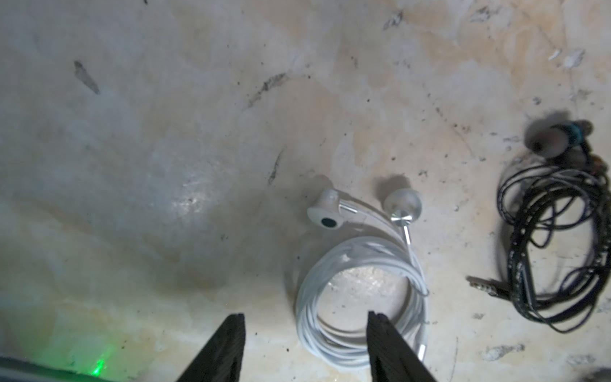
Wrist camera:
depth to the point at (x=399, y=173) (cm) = 11
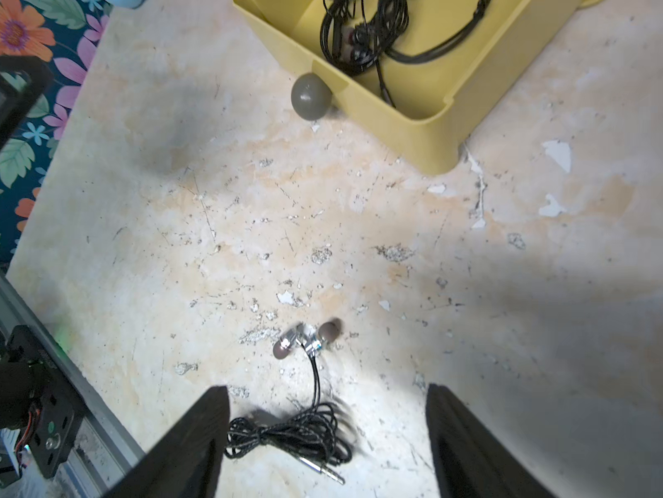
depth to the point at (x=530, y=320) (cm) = 15
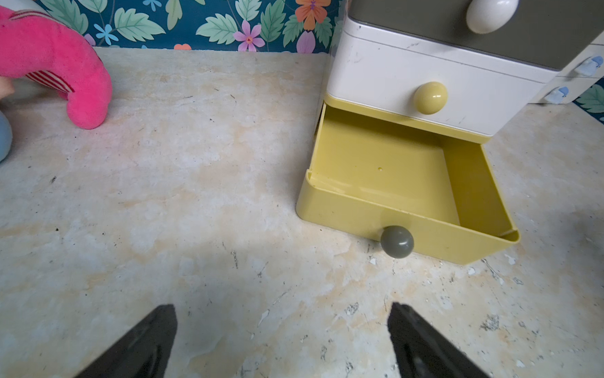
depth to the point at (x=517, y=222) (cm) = 32
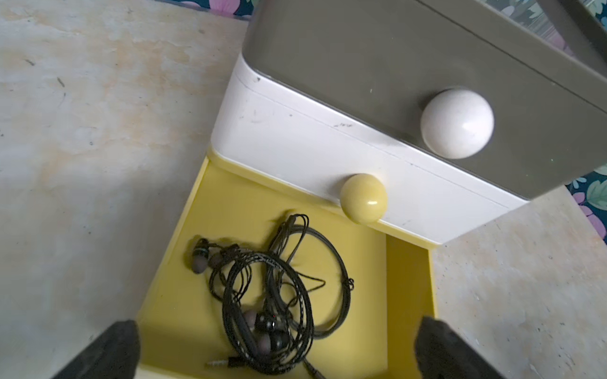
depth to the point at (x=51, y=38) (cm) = 27
